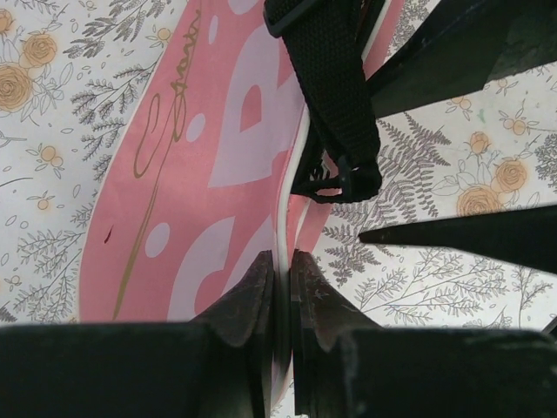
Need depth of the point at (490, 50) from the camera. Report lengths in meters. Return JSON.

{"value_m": 0.108}

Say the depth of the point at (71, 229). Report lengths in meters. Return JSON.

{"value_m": 0.313}

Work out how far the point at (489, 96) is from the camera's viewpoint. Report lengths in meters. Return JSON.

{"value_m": 0.318}

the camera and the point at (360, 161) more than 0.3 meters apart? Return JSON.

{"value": false}

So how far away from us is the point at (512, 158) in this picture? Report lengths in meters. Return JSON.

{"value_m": 0.315}

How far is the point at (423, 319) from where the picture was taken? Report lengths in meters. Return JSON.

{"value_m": 0.309}

